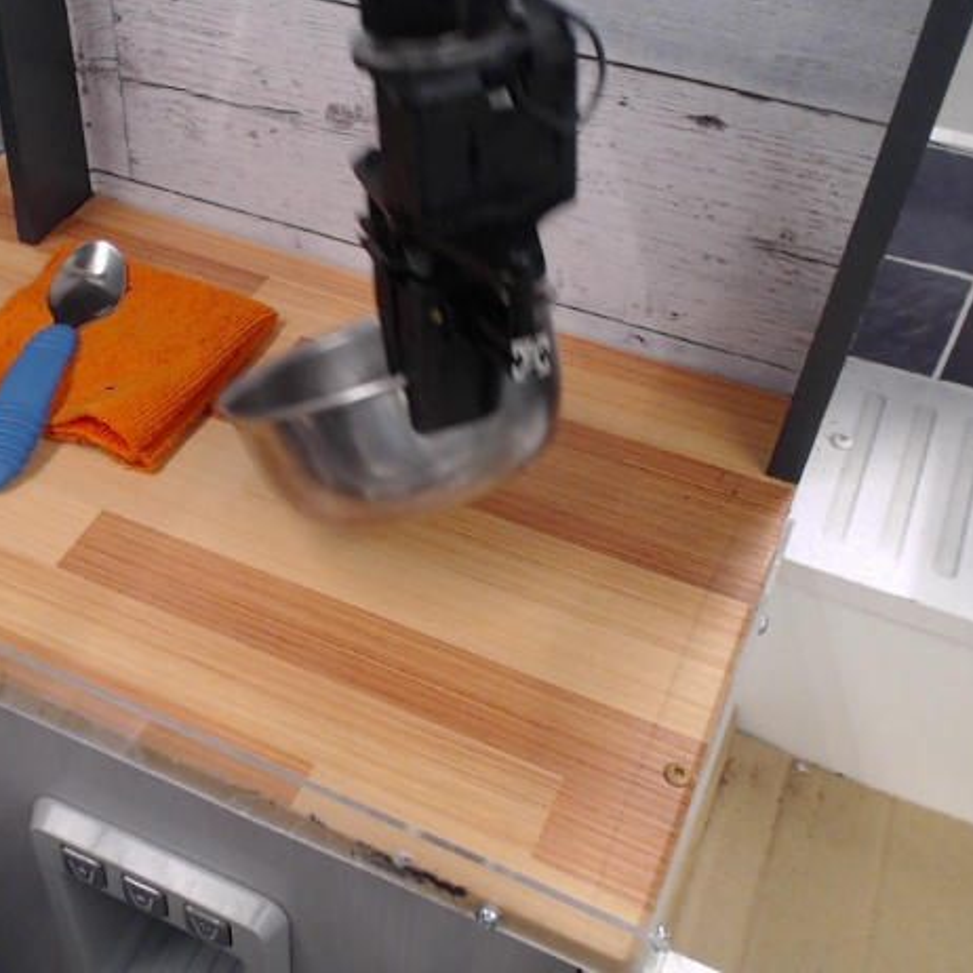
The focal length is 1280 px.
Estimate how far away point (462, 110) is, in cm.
32.0
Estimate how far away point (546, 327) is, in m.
0.317
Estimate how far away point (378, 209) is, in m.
0.389
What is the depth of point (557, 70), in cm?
32.4
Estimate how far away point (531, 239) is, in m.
0.317
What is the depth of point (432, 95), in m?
0.315
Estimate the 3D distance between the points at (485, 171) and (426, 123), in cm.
2.3
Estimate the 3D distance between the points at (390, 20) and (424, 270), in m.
0.072
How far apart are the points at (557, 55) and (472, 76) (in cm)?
2.4
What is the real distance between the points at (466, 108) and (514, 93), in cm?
1.4
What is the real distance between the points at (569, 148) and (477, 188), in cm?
2.8
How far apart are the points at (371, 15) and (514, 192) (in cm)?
5.9
